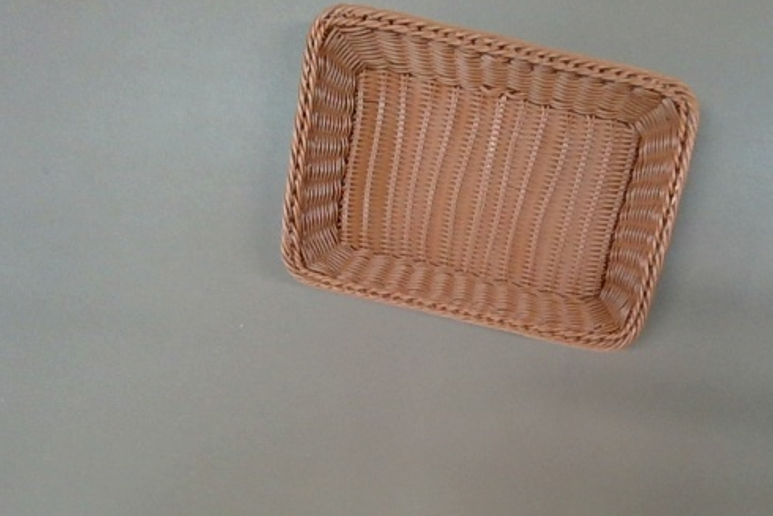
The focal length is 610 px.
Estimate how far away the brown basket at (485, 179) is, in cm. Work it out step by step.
True size ≈ 34.1 cm
Opposite edges: (295, 135), (670, 222)
Apparent size = √((670 − 295)² + (222 − 135)²) = 385 px
Distance = focal length × true size ÷ apparent size = 610 × 34.1 ÷ 385 = 54.0 cm
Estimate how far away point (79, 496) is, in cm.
70.3
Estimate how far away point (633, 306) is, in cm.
56.3
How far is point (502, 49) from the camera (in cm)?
51.9
